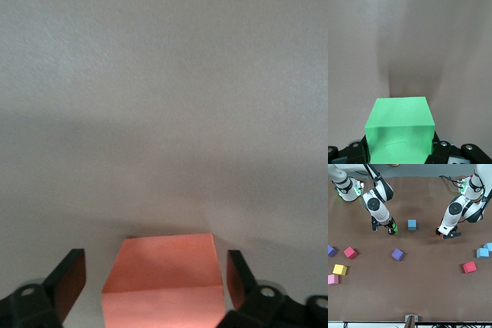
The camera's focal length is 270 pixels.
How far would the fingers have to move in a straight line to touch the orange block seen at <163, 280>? The separation between the fingertips and the orange block seen at <163, 280> measures 25 millimetres.
